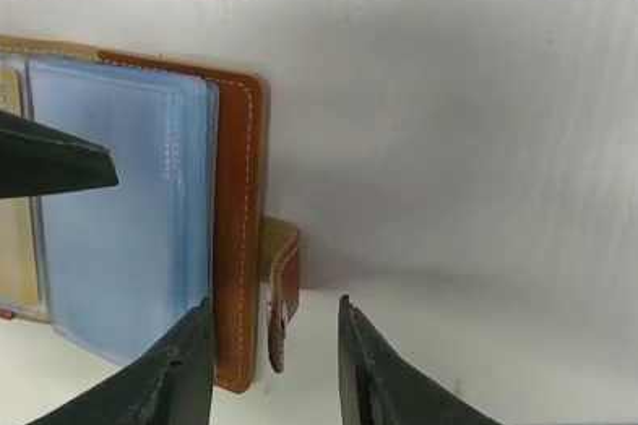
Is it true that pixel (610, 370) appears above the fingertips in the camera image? no
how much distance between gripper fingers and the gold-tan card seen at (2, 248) 12.4 cm
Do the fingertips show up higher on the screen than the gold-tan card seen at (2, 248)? no
